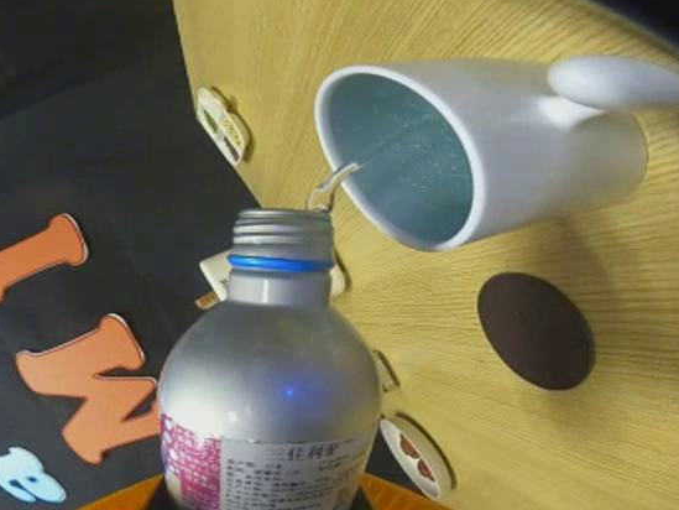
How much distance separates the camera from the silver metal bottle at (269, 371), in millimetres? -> 91
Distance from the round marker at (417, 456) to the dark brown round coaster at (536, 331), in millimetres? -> 408
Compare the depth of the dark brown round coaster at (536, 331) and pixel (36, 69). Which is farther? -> pixel (36, 69)
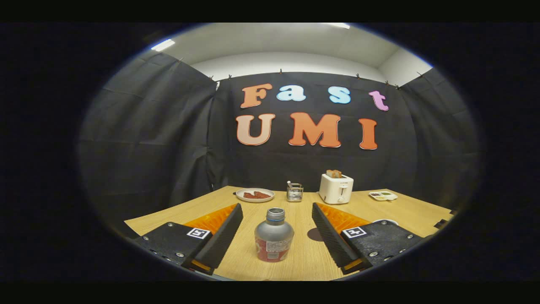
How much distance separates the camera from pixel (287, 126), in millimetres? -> 1015
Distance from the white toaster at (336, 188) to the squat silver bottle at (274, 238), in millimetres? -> 485
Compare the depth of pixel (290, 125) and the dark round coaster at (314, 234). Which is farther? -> pixel (290, 125)
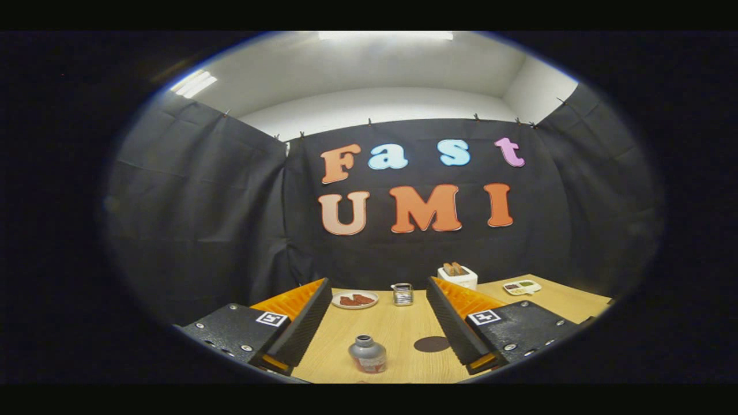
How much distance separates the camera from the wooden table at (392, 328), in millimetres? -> 540
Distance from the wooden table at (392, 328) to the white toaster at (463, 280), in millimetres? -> 326
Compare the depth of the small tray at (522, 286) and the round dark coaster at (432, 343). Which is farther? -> small tray
